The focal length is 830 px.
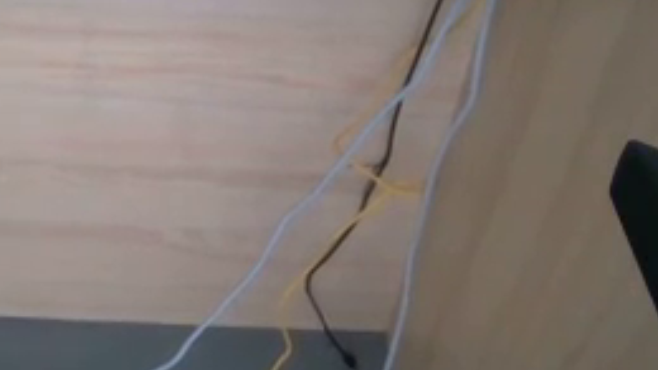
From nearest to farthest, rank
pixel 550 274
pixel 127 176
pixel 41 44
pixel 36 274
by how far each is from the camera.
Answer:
pixel 550 274, pixel 41 44, pixel 127 176, pixel 36 274

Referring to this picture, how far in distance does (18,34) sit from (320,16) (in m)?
0.318

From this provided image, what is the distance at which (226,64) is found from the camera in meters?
0.926

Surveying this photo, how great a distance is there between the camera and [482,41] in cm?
88.7

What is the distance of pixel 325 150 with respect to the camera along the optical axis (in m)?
1.020

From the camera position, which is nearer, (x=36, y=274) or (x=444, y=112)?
(x=444, y=112)

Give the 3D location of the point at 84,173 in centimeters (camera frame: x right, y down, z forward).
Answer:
(-30.0, -1.4, 102.9)

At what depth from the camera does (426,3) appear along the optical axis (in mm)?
883

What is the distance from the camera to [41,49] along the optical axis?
0.896 m

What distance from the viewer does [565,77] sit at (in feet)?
2.292

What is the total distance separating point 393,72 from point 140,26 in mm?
276

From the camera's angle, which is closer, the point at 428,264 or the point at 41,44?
the point at 41,44

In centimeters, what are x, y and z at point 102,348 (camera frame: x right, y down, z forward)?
(-32.5, 23.5, 120.1)

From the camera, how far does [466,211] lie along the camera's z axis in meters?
0.920

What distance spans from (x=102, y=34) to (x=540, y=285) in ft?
1.655

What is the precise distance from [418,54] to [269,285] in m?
0.423

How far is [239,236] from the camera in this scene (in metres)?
1.118

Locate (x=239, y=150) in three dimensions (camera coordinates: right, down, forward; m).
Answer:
(-0.107, -0.040, 1.013)

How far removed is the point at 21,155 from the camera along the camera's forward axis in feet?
3.290

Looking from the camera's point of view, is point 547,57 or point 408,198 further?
point 408,198

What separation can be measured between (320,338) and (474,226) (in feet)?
1.395

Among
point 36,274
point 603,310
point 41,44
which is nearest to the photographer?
point 603,310

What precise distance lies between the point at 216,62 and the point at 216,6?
0.233 ft
